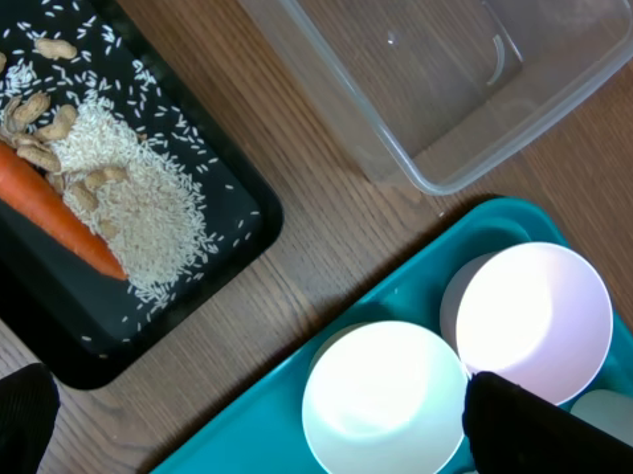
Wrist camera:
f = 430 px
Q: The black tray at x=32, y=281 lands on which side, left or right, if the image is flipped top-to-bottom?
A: left
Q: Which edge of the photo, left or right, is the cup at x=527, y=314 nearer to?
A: right
